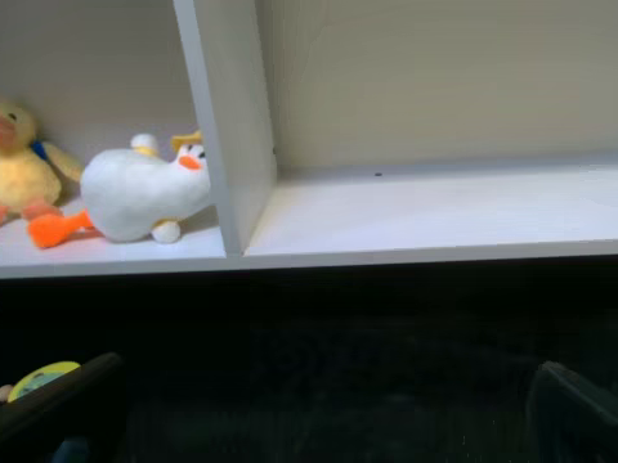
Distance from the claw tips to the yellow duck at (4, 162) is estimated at 44.9 cm.
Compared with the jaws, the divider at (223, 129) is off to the left.
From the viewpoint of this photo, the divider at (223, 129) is 29.7 cm away.
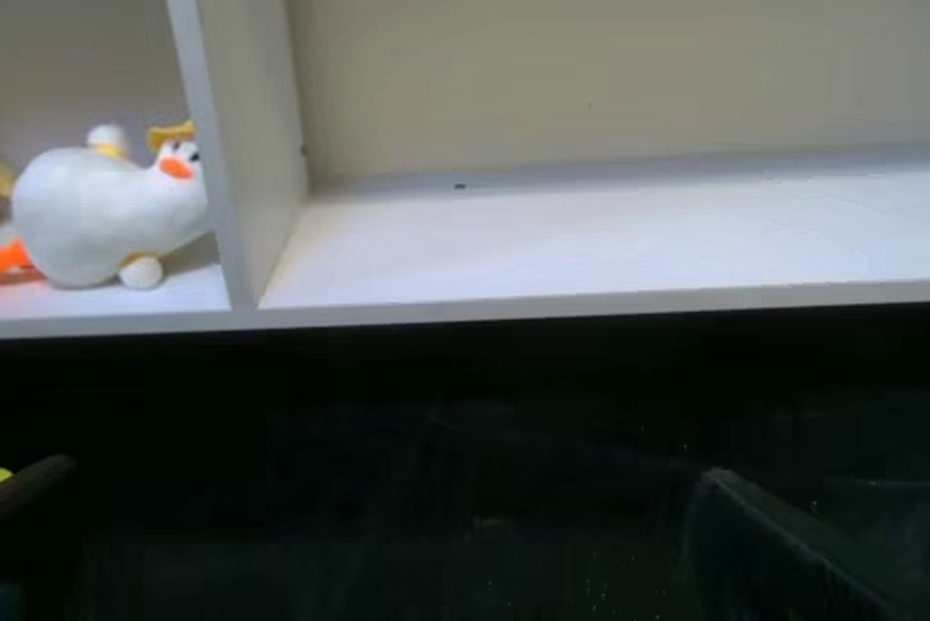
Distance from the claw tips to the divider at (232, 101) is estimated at 24.6 cm.
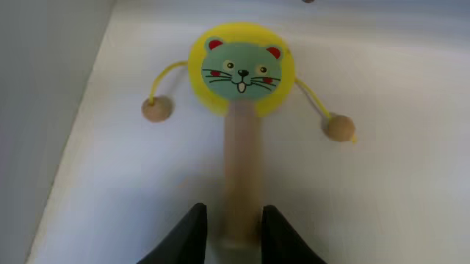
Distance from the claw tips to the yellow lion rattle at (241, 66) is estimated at 5.8 cm.
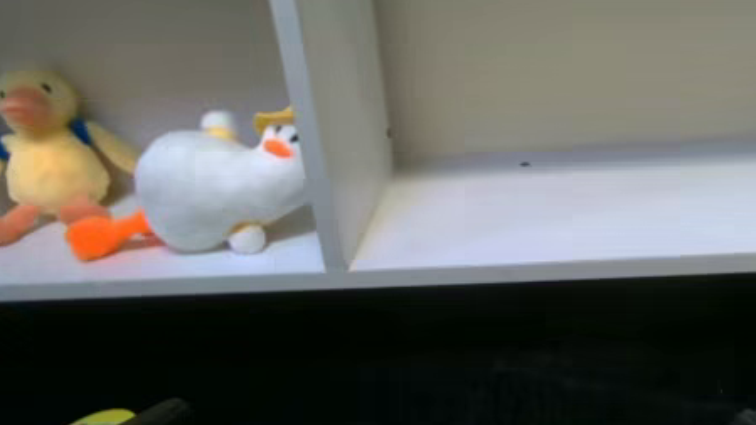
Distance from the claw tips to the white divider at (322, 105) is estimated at 23.6 cm.
